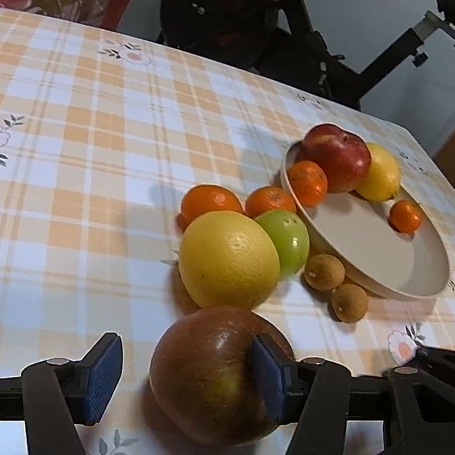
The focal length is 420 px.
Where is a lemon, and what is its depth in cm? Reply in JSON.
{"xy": [379, 172], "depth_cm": 37.3}
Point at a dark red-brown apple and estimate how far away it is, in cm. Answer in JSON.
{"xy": [217, 373], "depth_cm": 14.4}
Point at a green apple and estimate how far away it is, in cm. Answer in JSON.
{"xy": [287, 240], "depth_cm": 25.6}
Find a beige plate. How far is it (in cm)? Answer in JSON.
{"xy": [392, 256], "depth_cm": 36.1}
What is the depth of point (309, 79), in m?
1.204
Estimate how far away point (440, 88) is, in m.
1.203
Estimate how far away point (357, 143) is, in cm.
34.8
